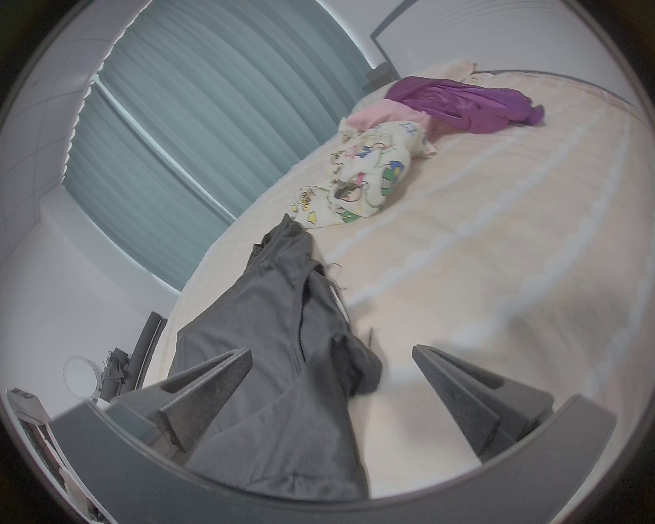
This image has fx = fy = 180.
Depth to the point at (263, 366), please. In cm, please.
17.5 cm
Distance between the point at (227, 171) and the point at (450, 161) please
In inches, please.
65.6 in
